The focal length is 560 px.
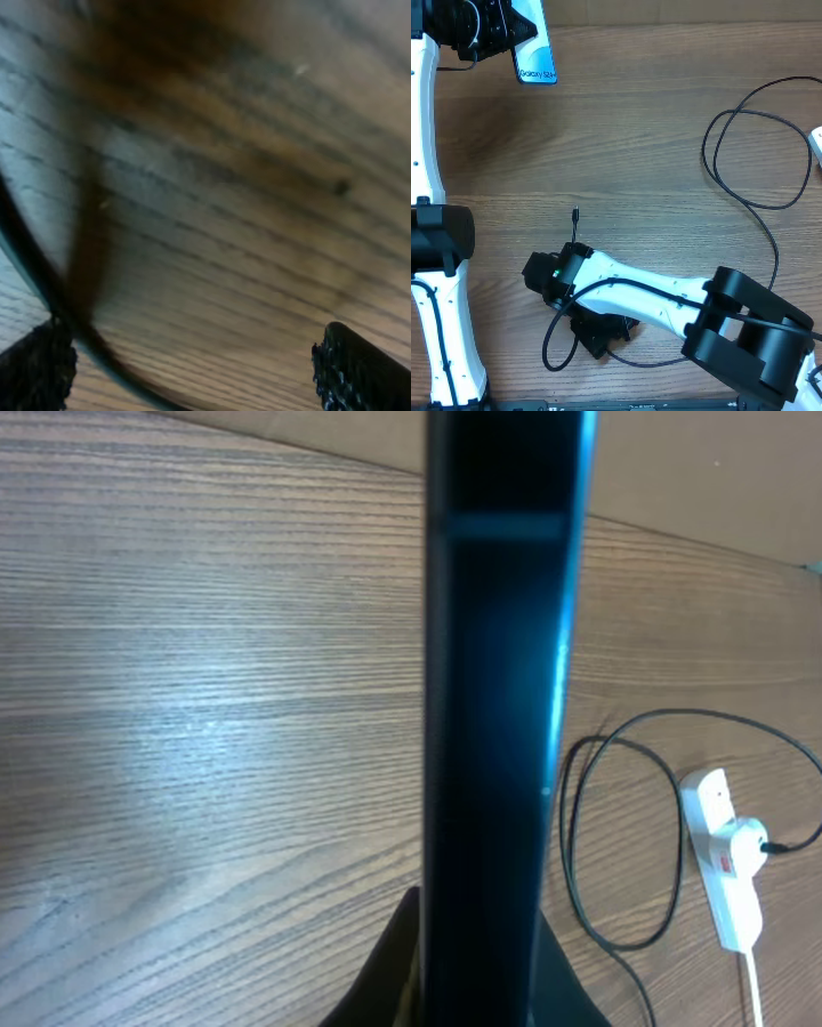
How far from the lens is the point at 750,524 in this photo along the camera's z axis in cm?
58.0

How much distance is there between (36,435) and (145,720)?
149 millimetres

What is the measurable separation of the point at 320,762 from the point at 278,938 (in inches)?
4.21

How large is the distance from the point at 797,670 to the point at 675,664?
1.027 ft

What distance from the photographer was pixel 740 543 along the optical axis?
0.644 m

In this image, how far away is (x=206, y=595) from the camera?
12.79 inches

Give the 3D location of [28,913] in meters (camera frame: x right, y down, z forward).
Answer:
(-0.179, 0.091, 0.271)

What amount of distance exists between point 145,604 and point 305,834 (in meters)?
0.158

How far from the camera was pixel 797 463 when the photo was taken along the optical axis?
44.2 cm

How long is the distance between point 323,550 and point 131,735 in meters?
0.162

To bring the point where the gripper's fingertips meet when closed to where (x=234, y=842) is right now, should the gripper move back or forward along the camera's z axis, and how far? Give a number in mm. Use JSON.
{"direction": "forward", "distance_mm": 228}

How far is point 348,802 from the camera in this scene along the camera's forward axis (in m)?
0.364

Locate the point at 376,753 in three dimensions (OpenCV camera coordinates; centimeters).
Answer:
(-2.3, 2.4, 37.7)

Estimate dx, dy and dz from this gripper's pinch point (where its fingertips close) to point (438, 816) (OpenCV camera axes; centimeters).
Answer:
(-0.3, -2.5, -4.2)

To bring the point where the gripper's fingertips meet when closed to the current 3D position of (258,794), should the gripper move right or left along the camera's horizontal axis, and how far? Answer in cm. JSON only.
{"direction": "left", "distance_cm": 9.5}

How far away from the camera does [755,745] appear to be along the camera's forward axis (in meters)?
0.669

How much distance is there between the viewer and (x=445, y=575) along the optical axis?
0.046 metres

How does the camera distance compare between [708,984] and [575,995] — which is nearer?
[575,995]

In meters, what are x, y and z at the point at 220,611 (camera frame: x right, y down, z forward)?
(-0.109, -0.062, 0.328)

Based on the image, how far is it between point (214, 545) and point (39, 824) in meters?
0.172

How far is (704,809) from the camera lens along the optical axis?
0.554 meters

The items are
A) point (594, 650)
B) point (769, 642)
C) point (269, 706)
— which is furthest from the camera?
point (769, 642)

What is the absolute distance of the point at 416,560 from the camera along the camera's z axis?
406mm

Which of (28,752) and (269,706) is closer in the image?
(28,752)

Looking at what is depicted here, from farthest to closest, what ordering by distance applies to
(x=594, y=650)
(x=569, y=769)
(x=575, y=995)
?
(x=594, y=650) > (x=569, y=769) > (x=575, y=995)

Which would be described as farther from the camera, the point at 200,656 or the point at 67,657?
the point at 200,656

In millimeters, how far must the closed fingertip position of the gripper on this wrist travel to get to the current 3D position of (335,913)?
279
